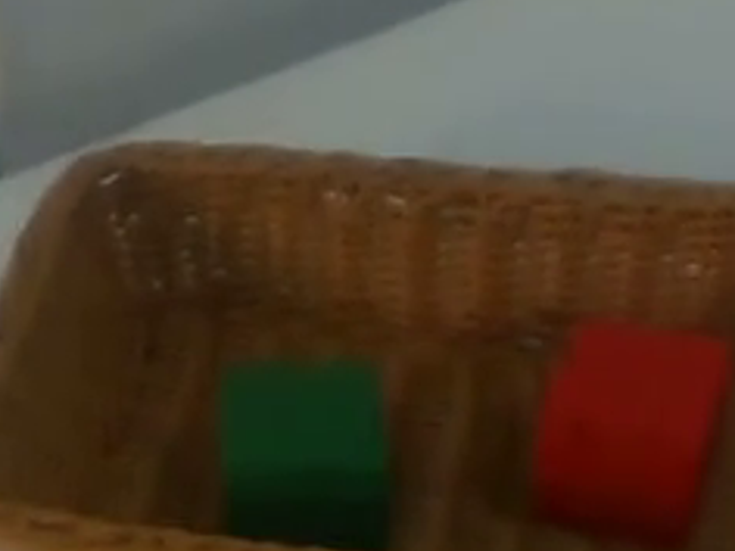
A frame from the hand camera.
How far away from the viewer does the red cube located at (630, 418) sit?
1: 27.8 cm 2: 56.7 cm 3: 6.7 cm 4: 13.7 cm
2: 56.7 cm
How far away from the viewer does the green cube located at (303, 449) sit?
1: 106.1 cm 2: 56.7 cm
2: 56.7 cm
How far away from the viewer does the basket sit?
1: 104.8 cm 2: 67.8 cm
2: 67.8 cm
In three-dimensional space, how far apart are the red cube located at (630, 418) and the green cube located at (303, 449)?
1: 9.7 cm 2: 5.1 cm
1: 9.7 cm
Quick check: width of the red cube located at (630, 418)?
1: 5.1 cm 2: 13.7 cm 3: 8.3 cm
1: 5.1 cm
